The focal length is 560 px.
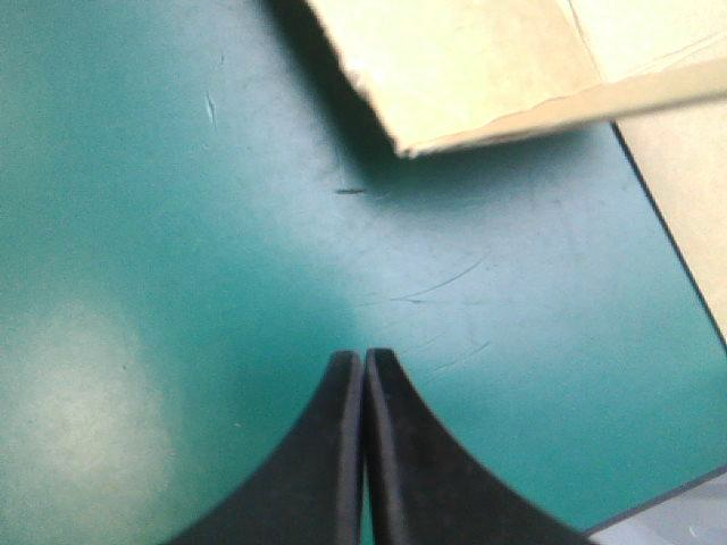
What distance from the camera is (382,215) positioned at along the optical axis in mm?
179

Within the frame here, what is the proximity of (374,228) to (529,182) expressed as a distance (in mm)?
53

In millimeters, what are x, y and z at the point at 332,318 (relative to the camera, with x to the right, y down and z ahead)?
(-8, 23, 176)

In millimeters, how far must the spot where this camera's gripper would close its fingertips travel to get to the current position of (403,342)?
59

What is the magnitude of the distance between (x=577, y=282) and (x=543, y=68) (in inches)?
2.68

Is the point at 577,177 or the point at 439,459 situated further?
the point at 577,177

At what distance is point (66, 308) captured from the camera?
0.558 ft

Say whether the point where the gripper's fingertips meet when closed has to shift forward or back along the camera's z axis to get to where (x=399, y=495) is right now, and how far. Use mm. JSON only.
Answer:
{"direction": "back", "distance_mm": 52}

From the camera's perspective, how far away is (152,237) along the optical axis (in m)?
0.173

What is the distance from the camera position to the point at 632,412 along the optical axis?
0.181 m

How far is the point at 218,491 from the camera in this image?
170mm

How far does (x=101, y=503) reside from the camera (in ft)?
0.550

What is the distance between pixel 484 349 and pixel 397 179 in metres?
0.061

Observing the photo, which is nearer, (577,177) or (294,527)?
(294,527)

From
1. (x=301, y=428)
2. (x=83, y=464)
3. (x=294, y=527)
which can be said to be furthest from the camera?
(x=83, y=464)

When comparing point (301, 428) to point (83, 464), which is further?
point (83, 464)

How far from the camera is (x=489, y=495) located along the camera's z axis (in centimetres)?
6.7

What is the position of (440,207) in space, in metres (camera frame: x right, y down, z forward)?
(0.026, -0.012, 0.181)

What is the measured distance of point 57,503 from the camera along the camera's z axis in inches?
6.56

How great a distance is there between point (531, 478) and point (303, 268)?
9.7cm

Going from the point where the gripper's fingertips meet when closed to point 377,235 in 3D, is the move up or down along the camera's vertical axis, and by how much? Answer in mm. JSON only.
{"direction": "up", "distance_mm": 34}

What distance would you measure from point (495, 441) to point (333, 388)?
0.100m

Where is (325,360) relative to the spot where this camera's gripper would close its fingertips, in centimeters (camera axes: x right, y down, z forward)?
(-1.2, 0.5, 5.5)

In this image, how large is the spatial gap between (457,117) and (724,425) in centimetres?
13.6

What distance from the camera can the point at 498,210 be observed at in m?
0.182

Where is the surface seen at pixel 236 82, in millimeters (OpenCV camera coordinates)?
(-39, -51, 178)

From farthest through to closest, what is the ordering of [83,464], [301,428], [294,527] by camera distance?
[83,464] > [301,428] > [294,527]
